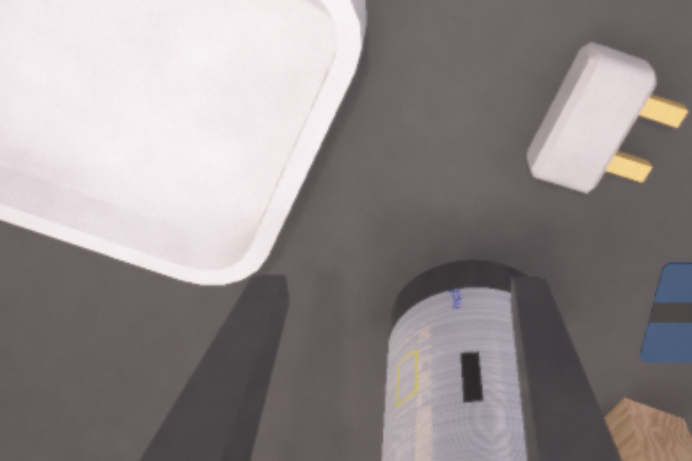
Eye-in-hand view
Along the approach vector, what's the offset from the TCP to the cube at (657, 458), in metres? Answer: about 0.054 metres
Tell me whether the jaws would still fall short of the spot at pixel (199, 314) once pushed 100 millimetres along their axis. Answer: no
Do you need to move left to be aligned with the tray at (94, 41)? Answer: yes
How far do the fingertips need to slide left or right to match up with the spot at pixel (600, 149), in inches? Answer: right: 2.3 inches
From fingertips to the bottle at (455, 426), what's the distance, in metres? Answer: about 0.067 metres
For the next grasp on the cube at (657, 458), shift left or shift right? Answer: right
